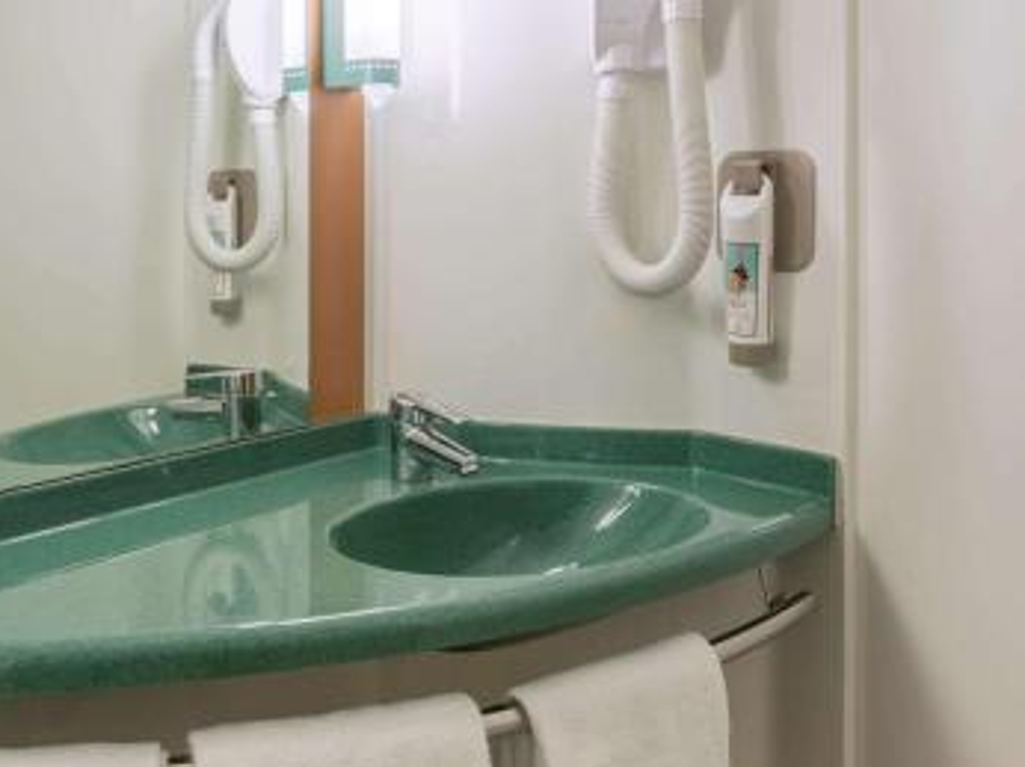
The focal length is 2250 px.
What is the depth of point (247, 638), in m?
1.680
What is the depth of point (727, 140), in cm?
232.9
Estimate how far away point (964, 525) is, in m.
2.112
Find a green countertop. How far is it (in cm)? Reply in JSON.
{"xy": [161, 578], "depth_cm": 189.8}
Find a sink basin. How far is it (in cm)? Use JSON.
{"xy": [519, 528], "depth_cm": 246.5}
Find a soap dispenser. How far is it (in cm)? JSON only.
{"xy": [750, 265], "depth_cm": 226.1}
